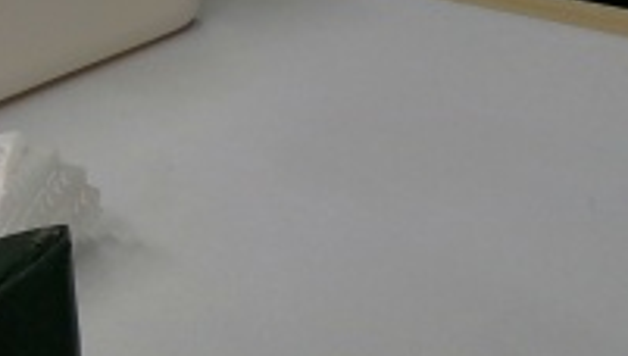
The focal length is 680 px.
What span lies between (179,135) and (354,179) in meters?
0.099

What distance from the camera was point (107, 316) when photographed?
23.7 cm

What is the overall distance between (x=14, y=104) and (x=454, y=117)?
0.801 feet

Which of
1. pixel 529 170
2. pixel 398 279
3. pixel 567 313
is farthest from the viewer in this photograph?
pixel 529 170

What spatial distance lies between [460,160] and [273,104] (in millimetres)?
111

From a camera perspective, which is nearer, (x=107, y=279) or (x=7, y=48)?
(x=107, y=279)

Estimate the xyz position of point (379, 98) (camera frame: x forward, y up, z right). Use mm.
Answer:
(351, 41, 34)

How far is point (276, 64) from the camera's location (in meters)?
0.398

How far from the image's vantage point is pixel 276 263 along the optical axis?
250 millimetres

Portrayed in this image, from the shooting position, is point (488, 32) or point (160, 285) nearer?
point (160, 285)

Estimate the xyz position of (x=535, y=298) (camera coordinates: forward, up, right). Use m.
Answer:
(0.220, -0.040, 0.073)

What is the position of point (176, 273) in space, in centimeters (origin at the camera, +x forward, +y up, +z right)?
(25.2, -3.5, -5.1)

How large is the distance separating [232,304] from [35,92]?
22.9 cm

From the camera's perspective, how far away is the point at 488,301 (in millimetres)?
221

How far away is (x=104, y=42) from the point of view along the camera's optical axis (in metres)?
0.412

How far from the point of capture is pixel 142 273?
0.834 ft

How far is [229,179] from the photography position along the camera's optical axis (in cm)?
30.2

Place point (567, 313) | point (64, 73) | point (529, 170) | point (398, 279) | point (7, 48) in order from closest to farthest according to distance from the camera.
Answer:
point (567, 313) < point (398, 279) < point (529, 170) < point (7, 48) < point (64, 73)

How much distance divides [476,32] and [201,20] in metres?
0.184

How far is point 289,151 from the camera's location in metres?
0.316

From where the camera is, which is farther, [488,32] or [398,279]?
[488,32]

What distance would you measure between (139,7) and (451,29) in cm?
19.1

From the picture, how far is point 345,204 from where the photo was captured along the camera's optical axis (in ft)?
0.902
